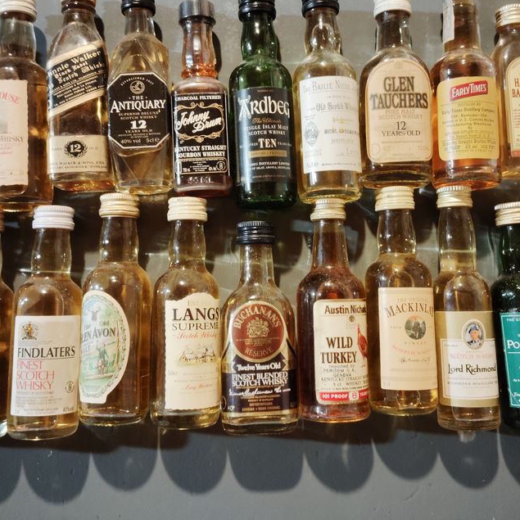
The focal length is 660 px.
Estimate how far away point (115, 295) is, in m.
0.33
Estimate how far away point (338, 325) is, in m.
0.33
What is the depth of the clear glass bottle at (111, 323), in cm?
34.2
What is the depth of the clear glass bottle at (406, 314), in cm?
34.7
